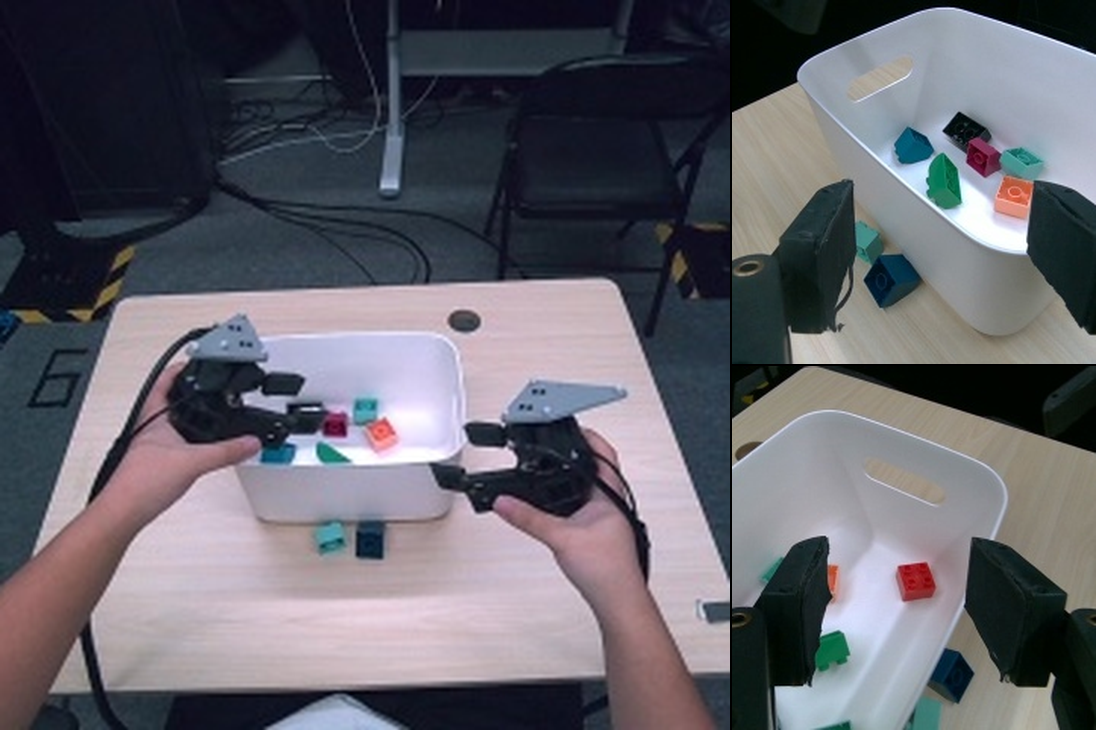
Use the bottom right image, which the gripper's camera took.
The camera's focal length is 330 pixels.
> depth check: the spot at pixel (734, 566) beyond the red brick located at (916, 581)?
nope
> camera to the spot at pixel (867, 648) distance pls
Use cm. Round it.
Close to 30 cm.
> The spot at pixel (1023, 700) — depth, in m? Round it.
It's 0.30 m away.
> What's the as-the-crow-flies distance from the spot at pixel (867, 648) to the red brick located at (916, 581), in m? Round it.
Just about 0.08 m.
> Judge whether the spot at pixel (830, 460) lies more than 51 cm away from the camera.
nope
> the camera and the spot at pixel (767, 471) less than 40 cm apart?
yep
